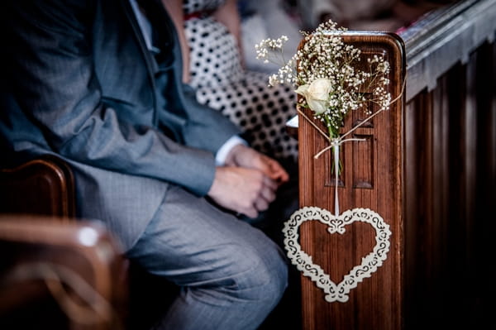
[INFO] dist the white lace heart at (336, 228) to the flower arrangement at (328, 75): 0.23 m
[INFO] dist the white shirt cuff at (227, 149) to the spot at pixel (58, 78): 0.41 m
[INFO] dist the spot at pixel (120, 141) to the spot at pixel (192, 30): 0.56 m
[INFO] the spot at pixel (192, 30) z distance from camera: 2.16 m
